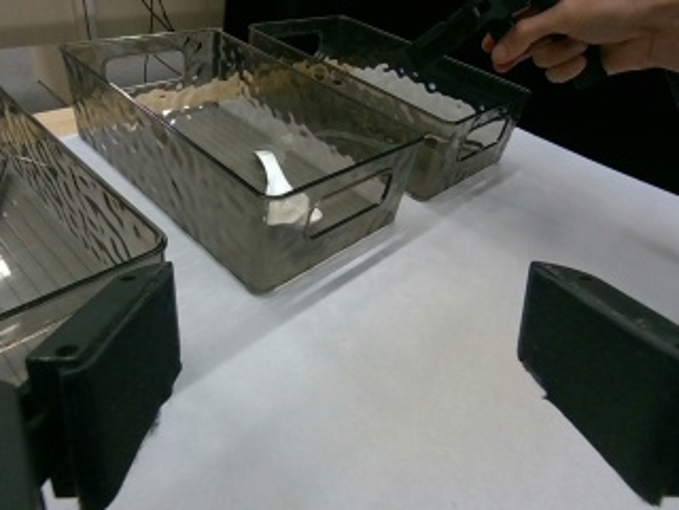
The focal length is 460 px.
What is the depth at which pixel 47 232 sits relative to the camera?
0.974 ft

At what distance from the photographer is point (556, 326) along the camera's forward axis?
0.085 meters

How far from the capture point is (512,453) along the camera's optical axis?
0.794ft

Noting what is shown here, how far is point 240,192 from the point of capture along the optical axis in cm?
25.5

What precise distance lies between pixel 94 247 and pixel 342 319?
0.161 meters

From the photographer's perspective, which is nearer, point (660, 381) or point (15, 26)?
point (660, 381)

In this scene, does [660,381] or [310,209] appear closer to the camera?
[660,381]

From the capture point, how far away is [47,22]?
73.8 centimetres

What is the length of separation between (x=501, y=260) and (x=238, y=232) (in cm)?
21.3

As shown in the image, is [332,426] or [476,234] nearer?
[332,426]

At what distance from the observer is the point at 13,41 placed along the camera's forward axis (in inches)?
28.18

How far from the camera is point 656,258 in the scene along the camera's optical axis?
1.358 ft

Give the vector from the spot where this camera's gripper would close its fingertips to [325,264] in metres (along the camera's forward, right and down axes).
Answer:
(0.214, -0.013, -0.001)

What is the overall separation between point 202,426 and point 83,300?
85 mm

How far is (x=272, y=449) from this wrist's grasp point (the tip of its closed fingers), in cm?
14.0

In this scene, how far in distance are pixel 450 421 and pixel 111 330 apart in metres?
0.217

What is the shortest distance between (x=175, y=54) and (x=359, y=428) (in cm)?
37.9

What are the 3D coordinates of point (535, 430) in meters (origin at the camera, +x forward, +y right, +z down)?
(0.256, 0.107, 0.096)

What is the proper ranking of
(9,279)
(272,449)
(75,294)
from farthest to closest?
1. (9,279)
2. (272,449)
3. (75,294)

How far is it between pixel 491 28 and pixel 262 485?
35.1 cm

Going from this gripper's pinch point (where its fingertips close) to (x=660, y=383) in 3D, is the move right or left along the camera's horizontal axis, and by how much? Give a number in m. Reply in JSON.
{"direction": "right", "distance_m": 0.041}

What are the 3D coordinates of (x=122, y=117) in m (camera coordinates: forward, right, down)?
(0.323, -0.157, -0.099)

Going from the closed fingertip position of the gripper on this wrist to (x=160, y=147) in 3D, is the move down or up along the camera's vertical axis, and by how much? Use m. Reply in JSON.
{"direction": "up", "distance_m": 0.079}

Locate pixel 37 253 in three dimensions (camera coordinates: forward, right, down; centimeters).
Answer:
(28.1, -19.2, -0.1)

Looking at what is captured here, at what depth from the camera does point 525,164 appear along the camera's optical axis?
20.17 inches

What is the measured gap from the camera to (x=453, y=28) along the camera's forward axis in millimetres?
366

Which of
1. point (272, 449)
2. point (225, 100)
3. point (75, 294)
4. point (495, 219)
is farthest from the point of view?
point (225, 100)
